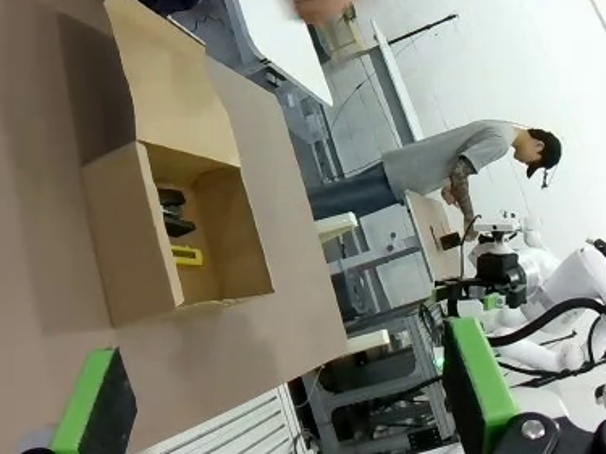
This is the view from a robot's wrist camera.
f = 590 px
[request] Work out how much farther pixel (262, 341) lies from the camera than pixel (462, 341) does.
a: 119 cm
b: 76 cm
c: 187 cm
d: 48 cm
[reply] b: 76 cm
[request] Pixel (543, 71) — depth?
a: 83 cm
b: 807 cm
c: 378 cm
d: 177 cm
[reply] c: 378 cm
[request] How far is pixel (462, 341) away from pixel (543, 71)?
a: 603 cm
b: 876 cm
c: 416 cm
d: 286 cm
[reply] c: 416 cm
